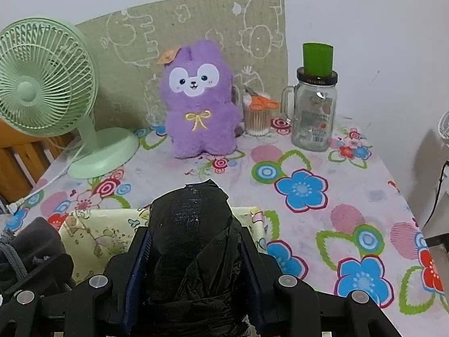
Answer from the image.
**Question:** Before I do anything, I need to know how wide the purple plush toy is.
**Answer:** 12.0 cm

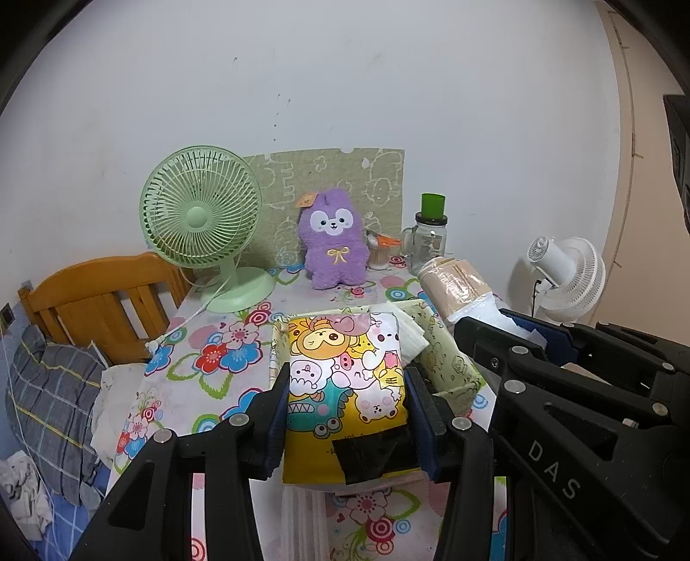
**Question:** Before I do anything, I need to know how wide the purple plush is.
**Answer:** 12.5 cm

